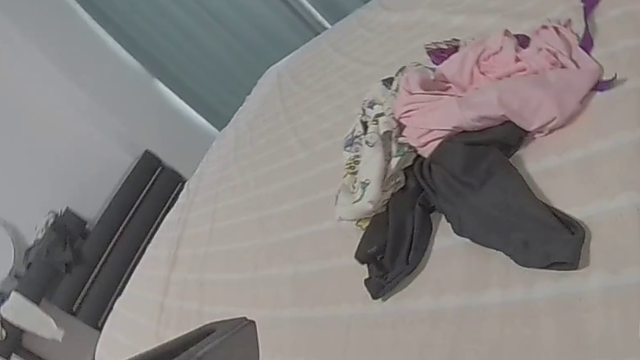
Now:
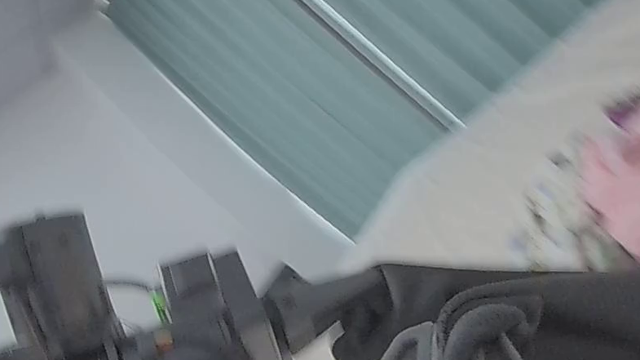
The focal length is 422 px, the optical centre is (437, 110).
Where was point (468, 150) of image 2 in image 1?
[329, 58]
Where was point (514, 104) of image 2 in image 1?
[375, 22]
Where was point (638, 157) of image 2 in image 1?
[434, 89]
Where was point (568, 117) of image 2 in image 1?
[411, 42]
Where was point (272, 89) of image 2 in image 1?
out of view
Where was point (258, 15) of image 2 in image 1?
out of view
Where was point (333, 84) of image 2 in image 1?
out of view
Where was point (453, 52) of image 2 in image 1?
out of view
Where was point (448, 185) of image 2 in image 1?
[310, 89]
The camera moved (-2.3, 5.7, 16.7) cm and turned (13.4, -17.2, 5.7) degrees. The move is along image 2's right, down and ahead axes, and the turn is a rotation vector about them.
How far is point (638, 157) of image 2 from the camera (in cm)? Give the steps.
Same point in image 1: (434, 89)
Lens distortion: too large to triangulate
Depth: about 39.9 cm
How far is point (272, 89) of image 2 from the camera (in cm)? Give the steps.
Same point in image 1: out of view, so can't triangulate
Depth: about 249.9 cm
